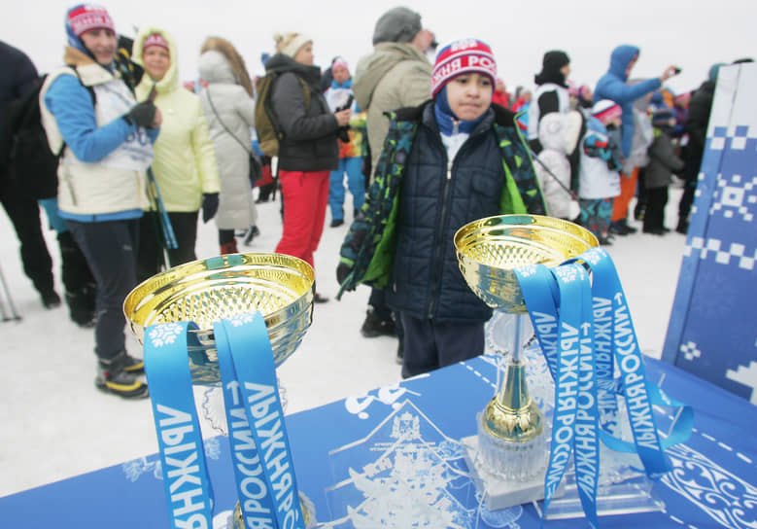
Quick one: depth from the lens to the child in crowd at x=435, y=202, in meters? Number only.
1.690
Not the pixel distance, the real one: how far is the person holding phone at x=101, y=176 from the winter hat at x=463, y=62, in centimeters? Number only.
139.5
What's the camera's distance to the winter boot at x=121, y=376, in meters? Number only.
2.237
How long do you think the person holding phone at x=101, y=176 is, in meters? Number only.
1.478
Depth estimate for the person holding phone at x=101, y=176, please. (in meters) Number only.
1.983
